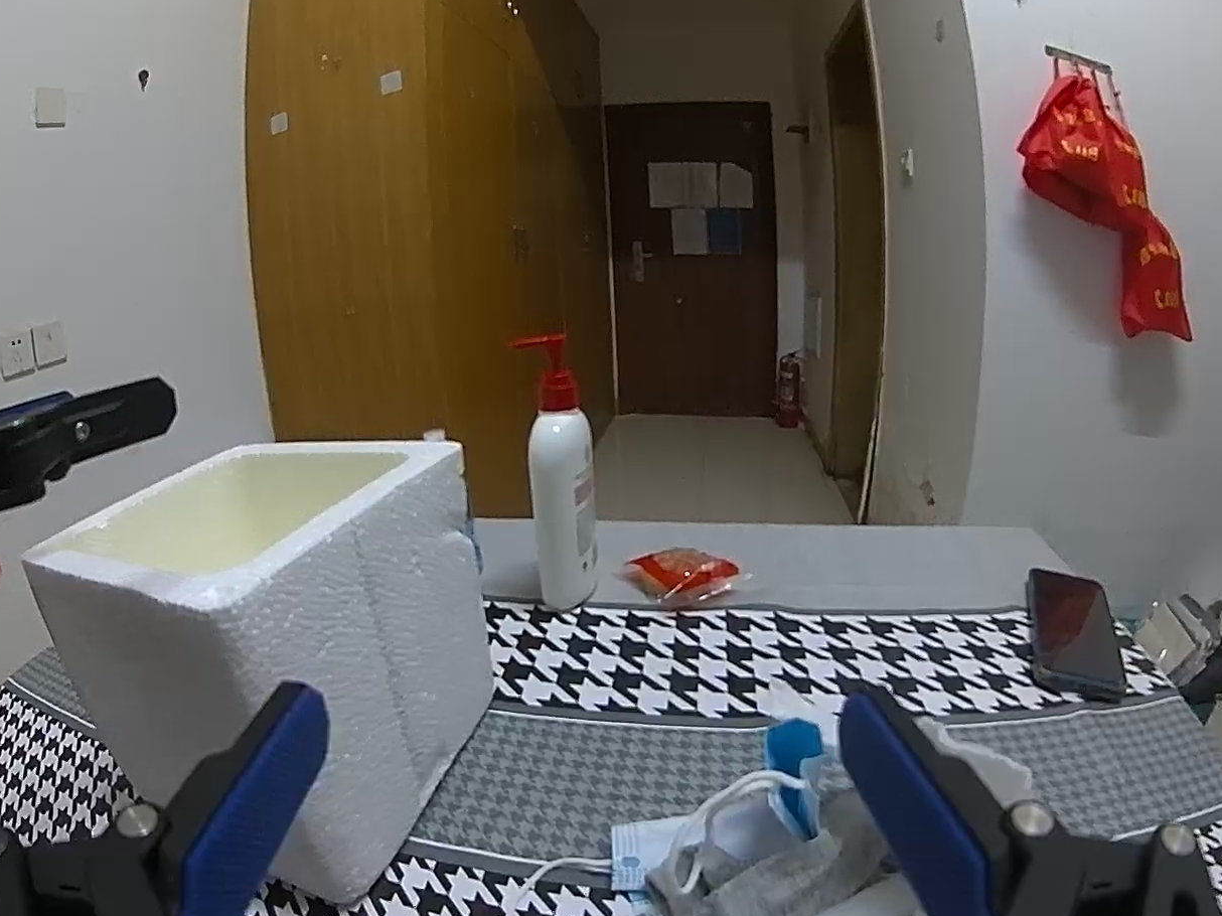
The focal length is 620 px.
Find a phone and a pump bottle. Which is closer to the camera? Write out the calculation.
Phone: pixel (1074, 631), depth: about 34.4 cm
Pump bottle: pixel (563, 499), depth: about 43.2 cm
Compare the depths: 34.4 < 43.2
Answer: phone
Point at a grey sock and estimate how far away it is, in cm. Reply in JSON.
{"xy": [741, 912], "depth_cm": 19.1}
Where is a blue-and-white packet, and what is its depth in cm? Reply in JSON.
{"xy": [793, 755], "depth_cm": 20.5}
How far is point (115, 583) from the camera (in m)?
0.176
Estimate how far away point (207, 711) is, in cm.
18.2
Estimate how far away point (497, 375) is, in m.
1.898
